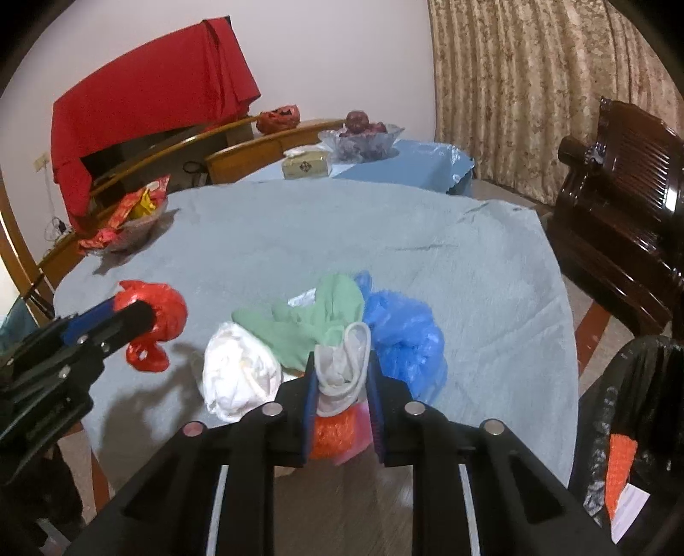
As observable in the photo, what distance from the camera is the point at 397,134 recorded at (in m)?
0.671

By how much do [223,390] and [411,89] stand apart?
2488 millimetres

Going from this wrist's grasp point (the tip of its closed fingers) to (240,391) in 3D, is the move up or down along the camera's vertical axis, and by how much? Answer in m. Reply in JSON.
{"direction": "down", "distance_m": 0.023}

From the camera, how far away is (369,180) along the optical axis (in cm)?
55.6

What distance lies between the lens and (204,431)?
65 millimetres

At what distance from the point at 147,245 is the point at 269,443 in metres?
0.640

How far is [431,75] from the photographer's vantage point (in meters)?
1.699

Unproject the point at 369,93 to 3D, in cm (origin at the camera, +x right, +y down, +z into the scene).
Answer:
(21.3, -153.4, 160.7)

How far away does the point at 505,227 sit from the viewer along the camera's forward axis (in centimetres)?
33.0

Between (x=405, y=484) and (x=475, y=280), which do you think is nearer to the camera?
(x=405, y=484)

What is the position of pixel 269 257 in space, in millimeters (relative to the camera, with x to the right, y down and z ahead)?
(-102, -48, 355)

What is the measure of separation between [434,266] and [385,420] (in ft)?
0.792

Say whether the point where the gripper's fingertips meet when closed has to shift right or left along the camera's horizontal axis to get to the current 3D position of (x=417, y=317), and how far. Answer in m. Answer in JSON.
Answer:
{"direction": "right", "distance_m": 0.049}

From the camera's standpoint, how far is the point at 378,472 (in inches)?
5.57

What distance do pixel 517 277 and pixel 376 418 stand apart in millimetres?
262

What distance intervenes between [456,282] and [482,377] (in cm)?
11.7

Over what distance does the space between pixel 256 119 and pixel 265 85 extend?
16.66 inches

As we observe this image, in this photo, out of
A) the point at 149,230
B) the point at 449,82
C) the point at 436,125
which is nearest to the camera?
the point at 149,230

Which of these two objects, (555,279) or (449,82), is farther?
(449,82)

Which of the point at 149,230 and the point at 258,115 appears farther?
the point at 258,115

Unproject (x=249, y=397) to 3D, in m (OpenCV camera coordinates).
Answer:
(-0.055, 0.062, 0.139)

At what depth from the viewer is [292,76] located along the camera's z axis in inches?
50.61

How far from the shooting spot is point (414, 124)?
1.942 m

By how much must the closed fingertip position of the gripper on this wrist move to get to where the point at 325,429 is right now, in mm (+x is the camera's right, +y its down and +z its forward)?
(-10, 40, 3)

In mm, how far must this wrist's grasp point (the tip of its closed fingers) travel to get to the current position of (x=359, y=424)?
42

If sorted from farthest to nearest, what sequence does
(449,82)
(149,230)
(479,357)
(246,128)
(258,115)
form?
(449,82)
(246,128)
(258,115)
(149,230)
(479,357)

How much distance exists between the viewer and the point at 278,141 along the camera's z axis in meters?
1.183
